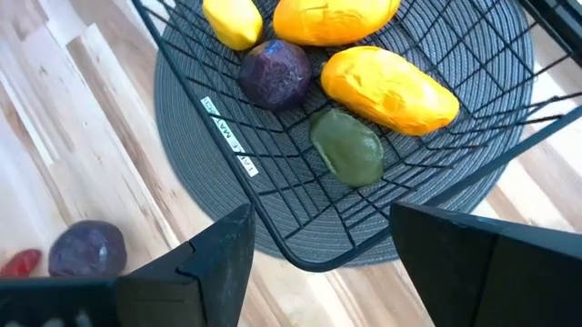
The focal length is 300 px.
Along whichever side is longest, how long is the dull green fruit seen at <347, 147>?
0.076 m.
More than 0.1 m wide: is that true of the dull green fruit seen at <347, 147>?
No.
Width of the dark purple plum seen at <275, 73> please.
0.062 m.
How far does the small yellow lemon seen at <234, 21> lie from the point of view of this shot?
0.270 m.
